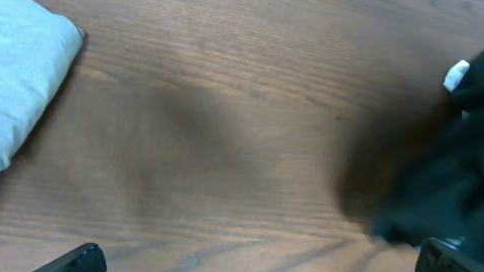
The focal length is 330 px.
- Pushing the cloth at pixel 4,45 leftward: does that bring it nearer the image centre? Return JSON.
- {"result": "no"}
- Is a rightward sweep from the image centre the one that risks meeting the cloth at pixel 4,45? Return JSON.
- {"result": "no"}
